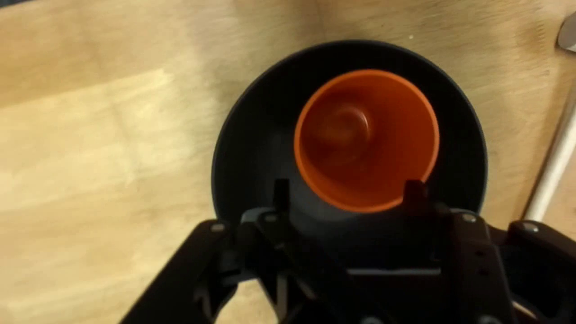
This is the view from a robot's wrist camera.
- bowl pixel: (256, 144)
